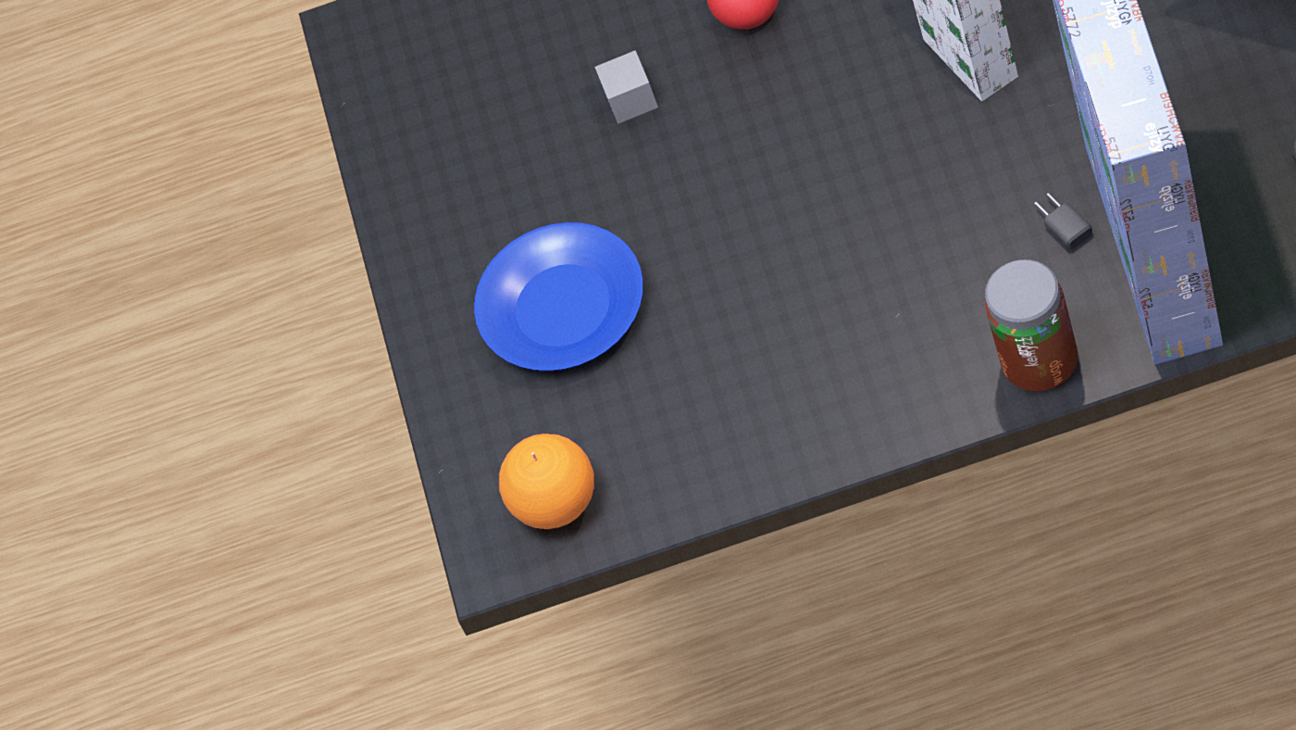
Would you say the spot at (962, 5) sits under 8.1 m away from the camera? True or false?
True.
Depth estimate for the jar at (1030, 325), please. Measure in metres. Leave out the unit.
3.14
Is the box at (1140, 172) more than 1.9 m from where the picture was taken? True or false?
True.
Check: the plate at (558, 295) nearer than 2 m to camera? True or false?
False.
